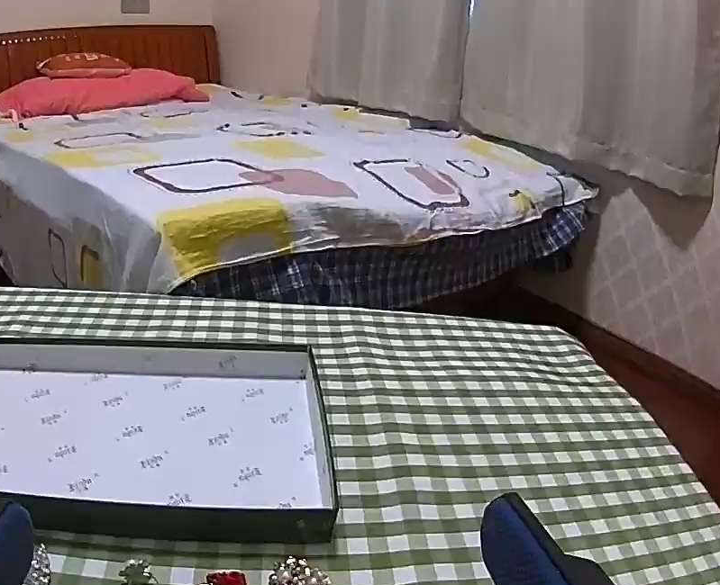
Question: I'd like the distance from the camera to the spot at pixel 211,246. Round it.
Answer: 75 cm.

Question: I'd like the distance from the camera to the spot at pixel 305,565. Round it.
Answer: 31 cm.

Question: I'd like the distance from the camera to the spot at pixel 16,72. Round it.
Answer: 207 cm.

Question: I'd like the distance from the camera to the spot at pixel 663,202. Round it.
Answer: 153 cm.

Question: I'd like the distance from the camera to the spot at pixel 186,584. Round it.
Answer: 29 cm.

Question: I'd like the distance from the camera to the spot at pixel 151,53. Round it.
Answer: 258 cm.

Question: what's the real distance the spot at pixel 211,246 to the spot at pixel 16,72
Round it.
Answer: 212 cm.

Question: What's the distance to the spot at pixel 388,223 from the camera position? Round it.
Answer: 102 cm.

